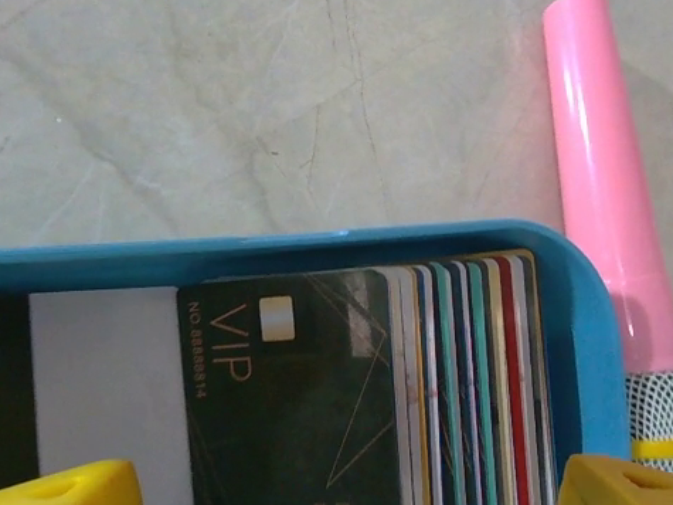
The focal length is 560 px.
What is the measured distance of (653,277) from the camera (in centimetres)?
17.8

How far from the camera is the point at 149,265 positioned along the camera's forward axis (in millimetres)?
125

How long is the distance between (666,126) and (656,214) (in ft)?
0.127

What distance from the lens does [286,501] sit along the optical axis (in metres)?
0.137

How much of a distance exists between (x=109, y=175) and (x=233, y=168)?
0.110 feet

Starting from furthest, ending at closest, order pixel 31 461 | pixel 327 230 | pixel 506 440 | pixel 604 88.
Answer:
pixel 604 88 → pixel 327 230 → pixel 506 440 → pixel 31 461

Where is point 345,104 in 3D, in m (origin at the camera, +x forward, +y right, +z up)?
(0.178, 0.003, 0.047)

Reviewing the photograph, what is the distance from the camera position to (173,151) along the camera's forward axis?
0.515 feet

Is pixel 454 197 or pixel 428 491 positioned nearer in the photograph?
pixel 428 491

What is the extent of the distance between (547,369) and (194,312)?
10.0 cm

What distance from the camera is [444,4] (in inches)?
7.73

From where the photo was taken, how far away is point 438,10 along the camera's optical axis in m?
0.195

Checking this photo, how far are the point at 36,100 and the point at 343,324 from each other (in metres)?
0.098

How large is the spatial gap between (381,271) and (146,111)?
7.9cm

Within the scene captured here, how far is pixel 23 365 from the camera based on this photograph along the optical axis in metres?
0.128

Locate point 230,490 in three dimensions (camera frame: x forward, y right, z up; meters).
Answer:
(0.139, -0.027, -0.061)

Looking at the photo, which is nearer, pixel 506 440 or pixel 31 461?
pixel 31 461

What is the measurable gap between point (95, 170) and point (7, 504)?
0.095 metres

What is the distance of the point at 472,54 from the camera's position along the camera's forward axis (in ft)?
0.654

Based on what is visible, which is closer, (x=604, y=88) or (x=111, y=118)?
(x=111, y=118)

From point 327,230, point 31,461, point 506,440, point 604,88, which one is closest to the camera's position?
point 31,461

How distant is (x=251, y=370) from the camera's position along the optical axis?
0.139m

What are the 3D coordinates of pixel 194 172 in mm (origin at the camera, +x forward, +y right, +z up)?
(159, -40, 22)
